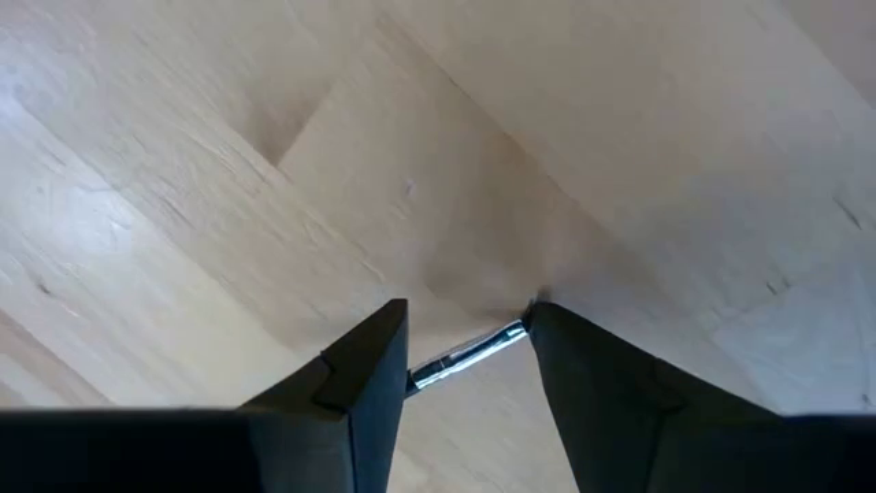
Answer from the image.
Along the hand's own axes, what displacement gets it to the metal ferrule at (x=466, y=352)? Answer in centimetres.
0.3 cm left / 0.9 cm down / 0.2 cm back
